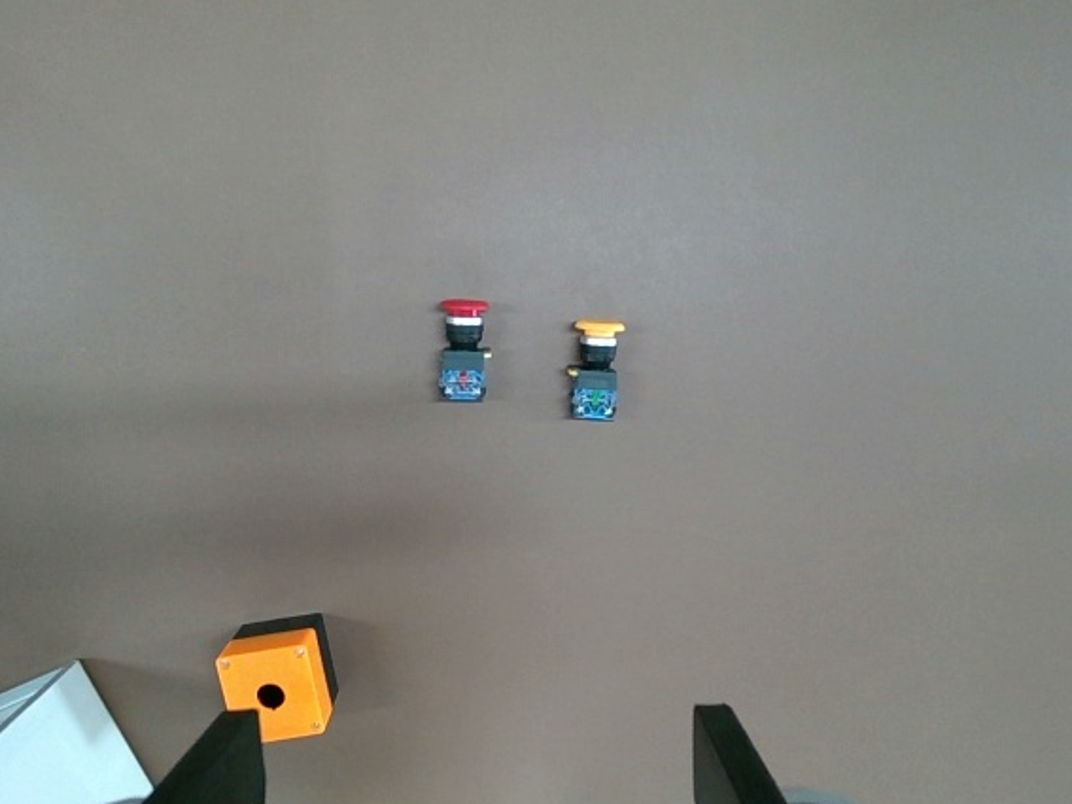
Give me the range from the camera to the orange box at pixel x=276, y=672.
570 millimeters, roughly.
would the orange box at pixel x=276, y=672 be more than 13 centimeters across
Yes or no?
No
